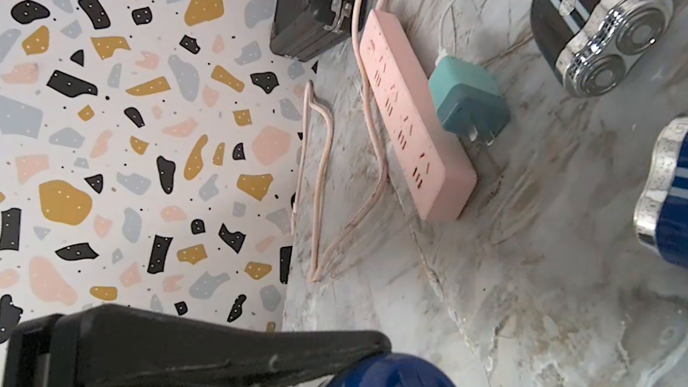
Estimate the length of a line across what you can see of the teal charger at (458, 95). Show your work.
Real span: about 5.7 cm
Endpoints: (429, 79), (507, 122)
Span in the image = sqrt((507 - 429)^2 + (122 - 79)^2) = 89 px
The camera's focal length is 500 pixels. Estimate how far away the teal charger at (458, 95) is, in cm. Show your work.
Depth = focal length * real span / span in the image = 500 * 5.7 / 89 = 32.0 cm
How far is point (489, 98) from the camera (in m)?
0.313
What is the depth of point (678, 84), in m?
0.222
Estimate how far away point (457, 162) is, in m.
0.335
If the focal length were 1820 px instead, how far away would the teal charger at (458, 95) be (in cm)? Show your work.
Depth = focal length * real span / span in the image = 1820 * 5.7 / 89 = 116.6 cm
